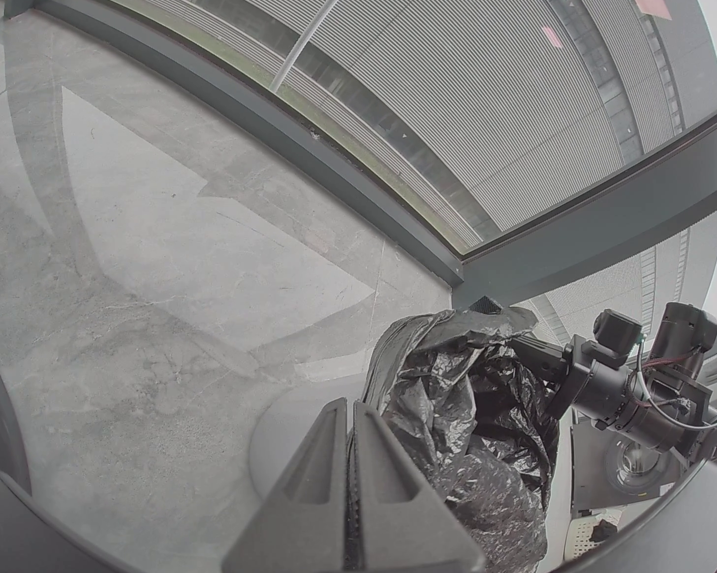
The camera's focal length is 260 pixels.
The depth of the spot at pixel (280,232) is 38 cm.
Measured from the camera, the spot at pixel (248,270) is 33 cm away.
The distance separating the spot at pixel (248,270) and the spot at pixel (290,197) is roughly 16 cm.
